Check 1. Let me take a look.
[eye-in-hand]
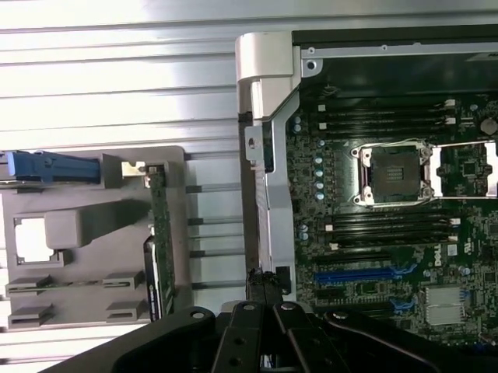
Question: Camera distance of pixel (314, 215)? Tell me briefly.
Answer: Looking through the camera, pixel (314, 215) is about 0.359 m away.

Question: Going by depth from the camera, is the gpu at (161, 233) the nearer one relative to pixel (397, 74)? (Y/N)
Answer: N

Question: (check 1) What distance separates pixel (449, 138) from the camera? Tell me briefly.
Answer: Pixel (449, 138) is at a depth of 0.360 m.

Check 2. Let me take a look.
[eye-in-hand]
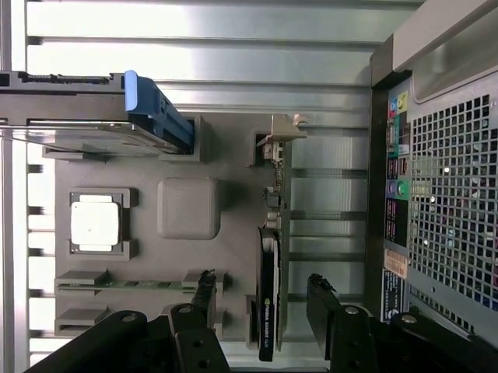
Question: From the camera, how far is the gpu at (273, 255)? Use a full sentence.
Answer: The gpu at (273, 255) lies at roughly 0.208 m from the camera.

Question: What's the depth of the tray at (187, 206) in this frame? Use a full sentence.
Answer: The tray at (187, 206) appears at a camera distance of 0.143 m.

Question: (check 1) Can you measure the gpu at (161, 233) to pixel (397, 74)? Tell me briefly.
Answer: From the gpu at (161, 233) to pixel (397, 74) it is 0.263 m.

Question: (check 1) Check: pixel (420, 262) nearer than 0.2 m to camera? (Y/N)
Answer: N

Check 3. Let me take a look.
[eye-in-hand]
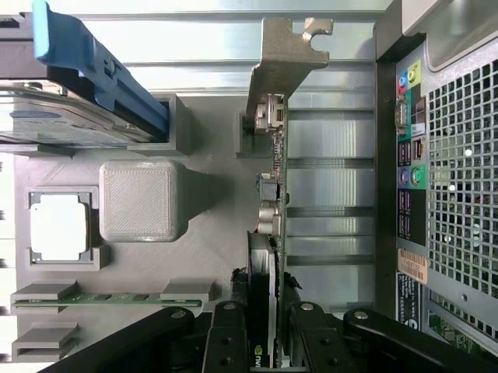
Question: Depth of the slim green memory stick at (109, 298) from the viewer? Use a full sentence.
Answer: The slim green memory stick at (109, 298) has a depth from the camera of 0.235 m.

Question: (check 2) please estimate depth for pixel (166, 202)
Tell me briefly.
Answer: Looking through the camera, pixel (166, 202) is about 0.143 m away.

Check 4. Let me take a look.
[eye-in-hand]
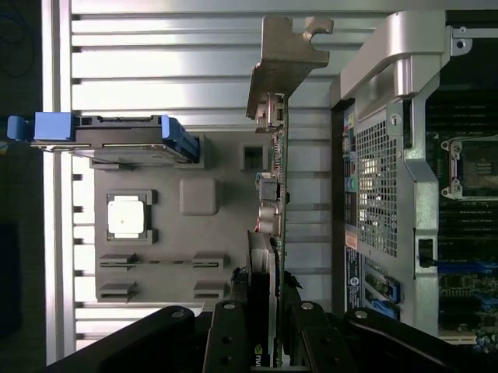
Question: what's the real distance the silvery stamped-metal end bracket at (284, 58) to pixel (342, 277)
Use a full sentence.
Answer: The direct distance between the silvery stamped-metal end bracket at (284, 58) and pixel (342, 277) works out to 0.312 m.

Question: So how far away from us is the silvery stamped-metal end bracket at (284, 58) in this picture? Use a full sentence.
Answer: The camera sees the silvery stamped-metal end bracket at (284, 58) at a depth of 0.108 m.

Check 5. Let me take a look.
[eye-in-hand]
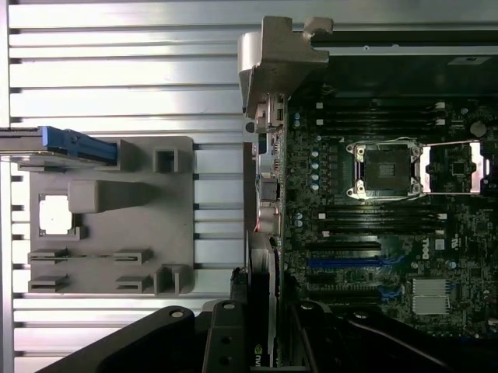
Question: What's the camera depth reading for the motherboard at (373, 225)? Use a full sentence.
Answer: In this image, the depth of the motherboard at (373, 225) is roughly 0.384 m.

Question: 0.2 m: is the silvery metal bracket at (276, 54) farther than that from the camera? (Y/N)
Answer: N

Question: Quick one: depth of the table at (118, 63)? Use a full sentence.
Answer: In this image, the depth of the table at (118, 63) is roughly 0.409 m.

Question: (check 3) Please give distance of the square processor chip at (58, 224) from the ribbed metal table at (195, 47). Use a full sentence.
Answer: distance from the square processor chip at (58, 224) to the ribbed metal table at (195, 47) is roughly 0.175 m

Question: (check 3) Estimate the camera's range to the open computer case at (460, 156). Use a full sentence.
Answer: The camera sees the open computer case at (460, 156) at a depth of 0.165 m.

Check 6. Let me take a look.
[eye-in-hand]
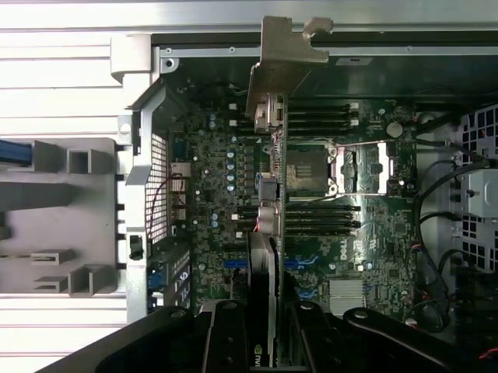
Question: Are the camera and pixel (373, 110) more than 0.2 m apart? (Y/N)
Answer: Y

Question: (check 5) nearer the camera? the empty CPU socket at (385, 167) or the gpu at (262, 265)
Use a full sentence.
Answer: Of the gpu at (262, 265) and the empty CPU socket at (385, 167), the one nearer the lens is the gpu.

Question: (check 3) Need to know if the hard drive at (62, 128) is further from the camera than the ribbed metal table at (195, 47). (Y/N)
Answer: N

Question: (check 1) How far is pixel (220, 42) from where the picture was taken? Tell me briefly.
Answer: The range from the camera to pixel (220, 42) is 0.368 m.

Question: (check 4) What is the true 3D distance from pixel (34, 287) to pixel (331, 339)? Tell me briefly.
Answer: The 3D distance between pixel (34, 287) and pixel (331, 339) comes to 1.538 m.

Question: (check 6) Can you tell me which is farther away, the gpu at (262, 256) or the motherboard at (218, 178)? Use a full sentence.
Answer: Measured from the camera, the farther of the gpu at (262, 256) and the motherboard at (218, 178) is the motherboard.

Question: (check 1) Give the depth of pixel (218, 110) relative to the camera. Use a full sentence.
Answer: The estimated depth of pixel (218, 110) from the camera is 0.371 m.

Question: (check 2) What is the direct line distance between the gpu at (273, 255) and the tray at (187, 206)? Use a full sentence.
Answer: Going straight from the gpu at (273, 255) to the tray at (187, 206) covers 0.087 m.

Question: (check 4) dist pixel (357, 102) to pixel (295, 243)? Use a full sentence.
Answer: Measured point to point, pixel (357, 102) and pixel (295, 243) are 0.178 m apart.

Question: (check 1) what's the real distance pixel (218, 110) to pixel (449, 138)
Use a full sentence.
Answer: A straight line from pixel (218, 110) to pixel (449, 138) would be 0.276 m long.

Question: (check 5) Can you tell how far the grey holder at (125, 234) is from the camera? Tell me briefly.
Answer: The grey holder at (125, 234) sits 0.405 m from the camera.

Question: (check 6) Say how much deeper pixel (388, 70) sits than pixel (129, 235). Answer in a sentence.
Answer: The distance from the camera to pixel (388, 70) minus the distance to pixel (129, 235) comes out to 0.040 m.

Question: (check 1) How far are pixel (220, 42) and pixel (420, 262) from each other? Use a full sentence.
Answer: Measured in 3D, the distance from pixel (220, 42) to pixel (420, 262) is 0.359 m.

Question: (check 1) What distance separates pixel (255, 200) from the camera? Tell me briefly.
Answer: Pixel (255, 200) sits 0.351 m from the camera.

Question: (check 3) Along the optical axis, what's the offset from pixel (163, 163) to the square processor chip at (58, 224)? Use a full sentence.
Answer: Relative to pixel (163, 163), the square processor chip at (58, 224) is further back by 0.124 m.

